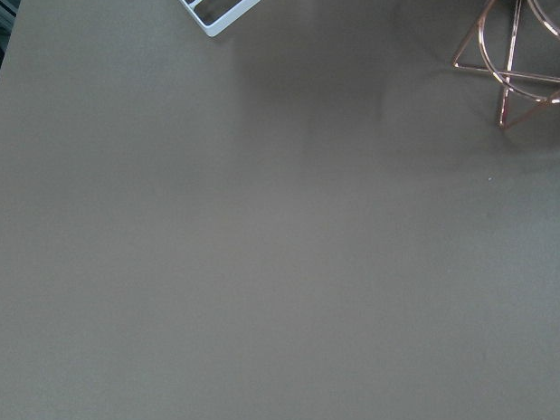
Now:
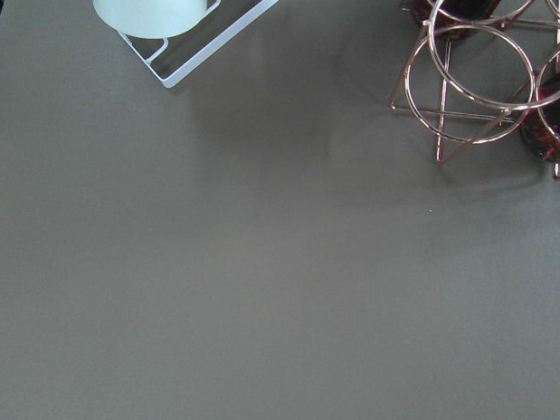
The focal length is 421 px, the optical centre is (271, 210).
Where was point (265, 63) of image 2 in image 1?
[316, 13]
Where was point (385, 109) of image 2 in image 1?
[446, 68]
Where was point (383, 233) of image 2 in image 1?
[436, 201]
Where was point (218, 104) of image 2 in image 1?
[264, 55]
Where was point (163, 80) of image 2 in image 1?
[207, 26]
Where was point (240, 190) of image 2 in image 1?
[284, 148]
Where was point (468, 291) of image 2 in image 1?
[525, 266]
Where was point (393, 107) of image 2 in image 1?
[455, 64]
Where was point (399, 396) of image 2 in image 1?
[445, 372]
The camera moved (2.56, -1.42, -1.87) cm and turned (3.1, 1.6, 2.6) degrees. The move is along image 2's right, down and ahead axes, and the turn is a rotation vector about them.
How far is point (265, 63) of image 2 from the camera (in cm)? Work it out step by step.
Same point in image 1: (316, 13)
Lens distortion: small
Without the rotation = (316, 13) rotated by (-3.1, -1.6, -2.6) degrees = (295, 39)
Disparity in x = 295 - 265 = 30 px
Pixels from centre = 295 - 271 = 24 px
Depth = (focal length × move right - pixels from centre × move ahead) / disparity = (421 × 2.56 - 24 × (-1.87)) / 30 = (1077.76 - (-44.88)) / 30 = 1122.64 / 30 = 37.4 cm
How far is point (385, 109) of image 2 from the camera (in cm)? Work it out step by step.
Same point in image 1: (446, 68)
Lens distortion: small
Without the rotation = (446, 68) rotated by (-3.1, -1.6, -2.6) degrees = (424, 87)
Disparity in x = 424 - 385 = 39 px
Pixels from centre = 424 - 271 = 153 px
Depth = (focal length × move right - pixels from centre × move ahead) / disparity = (421 × 2.56 - 153 × (-1.87)) / 39 = (1077.76 - (-286.11)) / 39 = 1363.87 / 39 = 35.0 cm
